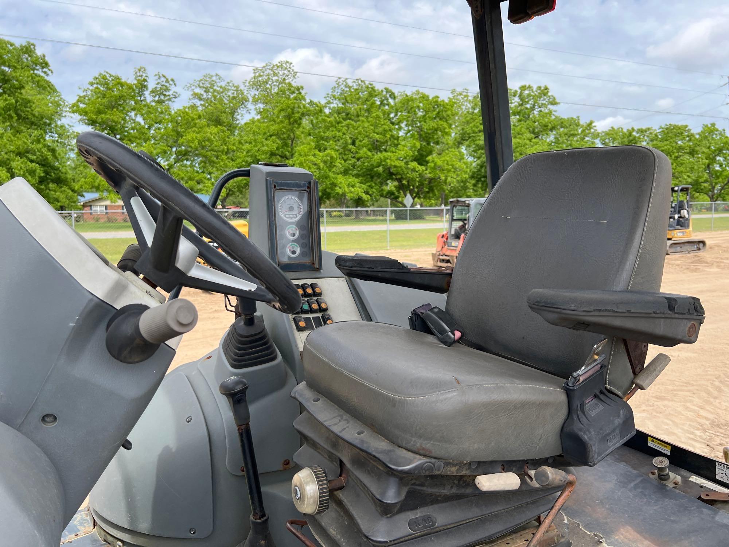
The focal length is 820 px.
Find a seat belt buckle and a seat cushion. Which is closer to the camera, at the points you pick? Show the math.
Seat belt buckle: pixel (435, 324), depth ≈ 170.5 cm
Seat cushion: pixel (436, 393), depth ≈ 126.3 cm
Depths: 126.3 < 170.5
Closer: seat cushion
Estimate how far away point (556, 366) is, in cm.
150.6
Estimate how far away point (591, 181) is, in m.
1.578
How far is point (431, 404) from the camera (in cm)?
125.4
